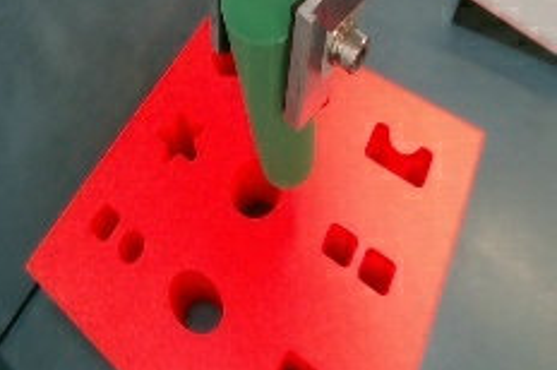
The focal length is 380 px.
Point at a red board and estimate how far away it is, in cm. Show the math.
Location: (334, 284)
Edges: (73, 199), (435, 304)
Size in pixels = √((435 − 73)² + (304 − 199)²) = 377 px
Actual size ≈ 24.2 cm
Distance from the camera = focal length × actual size ÷ size in pixels = 380 × 24.2 ÷ 377 = 24.4 cm
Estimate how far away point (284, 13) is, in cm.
12.7
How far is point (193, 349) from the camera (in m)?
0.218
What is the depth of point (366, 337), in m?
0.214
